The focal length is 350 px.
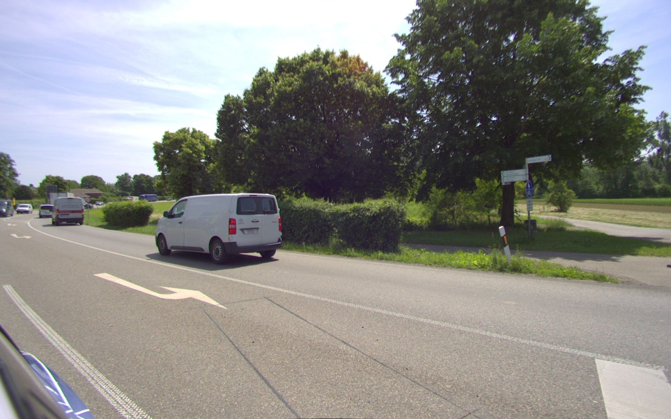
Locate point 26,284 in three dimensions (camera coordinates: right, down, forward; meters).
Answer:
(-6.37, 1.55, 7.30)

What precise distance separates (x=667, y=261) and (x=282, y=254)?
9.99 metres

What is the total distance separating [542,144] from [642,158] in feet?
21.4

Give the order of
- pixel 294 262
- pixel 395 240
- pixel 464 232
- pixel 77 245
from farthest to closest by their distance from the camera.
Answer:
pixel 464 232 → pixel 77 245 → pixel 395 240 → pixel 294 262

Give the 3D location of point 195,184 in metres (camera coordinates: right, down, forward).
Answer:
(-12.51, -2.16, 32.29)

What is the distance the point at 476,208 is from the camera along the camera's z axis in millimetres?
23056

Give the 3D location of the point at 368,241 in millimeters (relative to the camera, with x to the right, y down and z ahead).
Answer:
(1247, 1060, 11527)

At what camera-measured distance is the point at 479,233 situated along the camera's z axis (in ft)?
60.7

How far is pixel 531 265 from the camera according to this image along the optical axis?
25.5 feet

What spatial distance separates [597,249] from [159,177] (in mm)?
34049

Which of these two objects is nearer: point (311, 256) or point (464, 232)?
point (311, 256)

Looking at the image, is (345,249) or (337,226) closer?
(345,249)

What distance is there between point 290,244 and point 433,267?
12.2 feet

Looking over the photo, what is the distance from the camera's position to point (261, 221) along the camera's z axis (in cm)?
860

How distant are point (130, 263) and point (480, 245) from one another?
11.4 m

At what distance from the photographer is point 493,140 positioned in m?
15.1

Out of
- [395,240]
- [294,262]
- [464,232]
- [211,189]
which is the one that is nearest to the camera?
[294,262]

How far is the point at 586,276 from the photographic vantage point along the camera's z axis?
23.2 ft

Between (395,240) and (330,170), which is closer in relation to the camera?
(395,240)

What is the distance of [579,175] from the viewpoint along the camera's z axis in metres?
16.1

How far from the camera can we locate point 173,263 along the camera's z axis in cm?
995

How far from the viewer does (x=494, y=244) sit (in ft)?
41.4

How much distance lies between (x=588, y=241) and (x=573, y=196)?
39.8 meters
